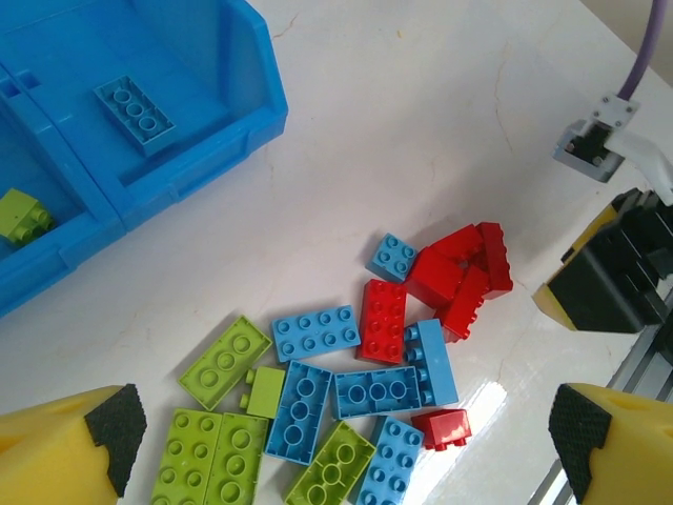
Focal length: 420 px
Compute the distance between the fingertips and the blue brick at (292, 436). Reply in plain English.
My estimate: 21.1 centimetres.

left or right of the jaws: the red lego at (384, 299)
Reply in plain English.
Looks like right.

By how much, and which way, is the green brick at (211, 378) off to the side of the gripper? Reply in plain English.
Looks like 9.1 centimetres left.

Along the direction of approach, how far does the green brick at (211, 378) lie ahead of the tips? Reply in plain English.
The green brick at (211, 378) is 15.5 centimetres ahead.

What's the depth to the red lego at (384, 299)? Reply in plain English.
The depth is 33.2 centimetres.

